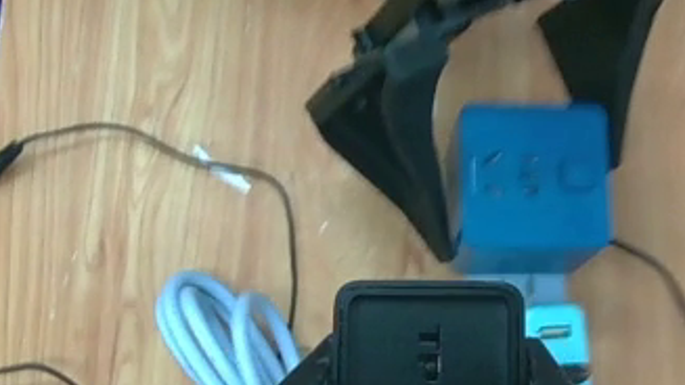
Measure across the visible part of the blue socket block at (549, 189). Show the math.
Actual span ≈ 6.0 cm
Edges: (453, 189), (606, 189)
Span in pixels = 606 - 453 = 153 px
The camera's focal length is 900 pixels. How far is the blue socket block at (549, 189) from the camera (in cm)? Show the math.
Distance = focal length · actual span / span in pixels = 900 · 6.0 / 153 = 35.3 cm
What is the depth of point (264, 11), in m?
0.447
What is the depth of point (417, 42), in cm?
28.1
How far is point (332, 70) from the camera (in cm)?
44.5
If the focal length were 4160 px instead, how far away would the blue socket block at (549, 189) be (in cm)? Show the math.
Distance = focal length · actual span / span in pixels = 4160 · 6.0 / 153 = 163.1 cm
